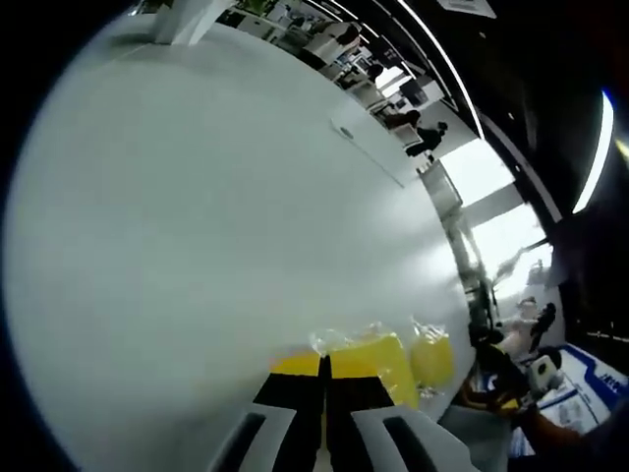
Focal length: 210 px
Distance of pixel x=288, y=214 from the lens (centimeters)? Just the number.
18.7
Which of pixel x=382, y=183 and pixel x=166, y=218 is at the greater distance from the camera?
pixel x=382, y=183
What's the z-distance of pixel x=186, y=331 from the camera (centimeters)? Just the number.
9.3
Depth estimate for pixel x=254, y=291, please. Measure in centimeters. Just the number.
13.6
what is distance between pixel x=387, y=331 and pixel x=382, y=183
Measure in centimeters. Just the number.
32.4
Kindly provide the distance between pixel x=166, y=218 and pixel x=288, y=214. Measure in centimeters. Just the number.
10.9
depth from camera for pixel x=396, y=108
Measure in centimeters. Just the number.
274.1
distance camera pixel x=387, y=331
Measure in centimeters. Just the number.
22.7
